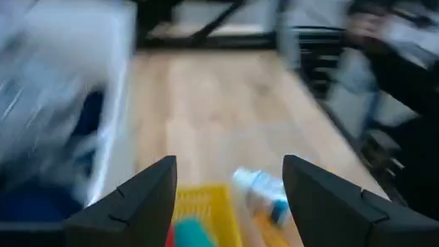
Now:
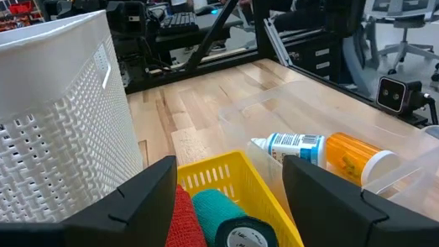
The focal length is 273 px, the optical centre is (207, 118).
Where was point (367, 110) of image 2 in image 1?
[345, 152]
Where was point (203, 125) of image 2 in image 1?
[196, 121]
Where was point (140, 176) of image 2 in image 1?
on the gripper
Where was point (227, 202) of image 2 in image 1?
[203, 239]
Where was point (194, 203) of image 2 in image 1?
[175, 231]
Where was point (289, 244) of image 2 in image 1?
out of view
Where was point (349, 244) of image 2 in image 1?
on the gripper
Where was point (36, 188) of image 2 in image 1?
out of view
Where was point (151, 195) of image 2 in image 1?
on the gripper
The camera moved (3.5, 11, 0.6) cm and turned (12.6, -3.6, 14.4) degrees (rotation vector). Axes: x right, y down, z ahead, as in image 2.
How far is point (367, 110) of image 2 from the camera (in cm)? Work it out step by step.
Match in image 1: (345, 152)
Lens distortion: small
Without the rotation = (345, 152) rotated by (-12.6, 3.6, -14.4) degrees = (386, 176)
Disparity in y = 176 - 110 = 66 px
Pixels from centre = 176 - 118 = 58 px
Depth = (focal length * move down - pixels from centre * move ahead) / disparity = (273 * 11 - 58 * 0.6) / 66 = (3003 - 34.8) / 66 = 2968.2 / 66 = 45.0 cm
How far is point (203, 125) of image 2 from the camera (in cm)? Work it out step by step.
Match in image 1: (196, 121)
Lens distortion: small
Without the rotation = (196, 121) rotated by (-12.6, 3.6, -14.4) degrees = (222, 182)
Disparity in y = 182 - 125 = 57 px
Pixels from centre = 182 - 118 = 64 px
Depth = (focal length * move down - pixels from centre * move ahead) / disparity = (273 * 11 - 64 * 0.6) / 57 = (3003 - 38.4) / 57 = 2964.6 / 57 = 52.0 cm
